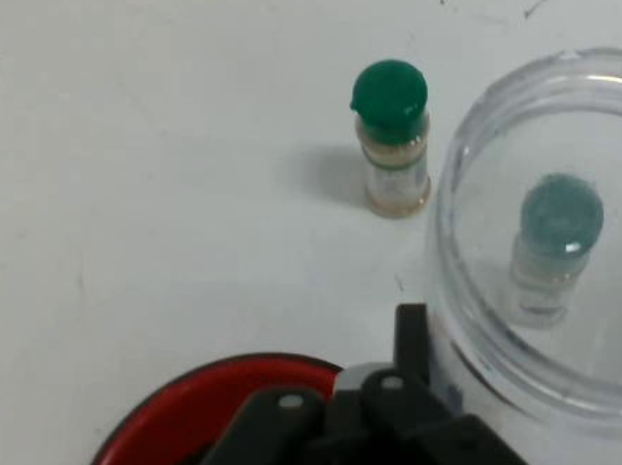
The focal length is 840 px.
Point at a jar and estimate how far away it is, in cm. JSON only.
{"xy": [390, 95], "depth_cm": 40.1}
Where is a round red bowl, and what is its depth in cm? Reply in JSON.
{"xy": [182, 418], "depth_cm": 39.0}
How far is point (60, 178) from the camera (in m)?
0.503
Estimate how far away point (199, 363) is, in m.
0.451
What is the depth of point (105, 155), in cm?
51.0
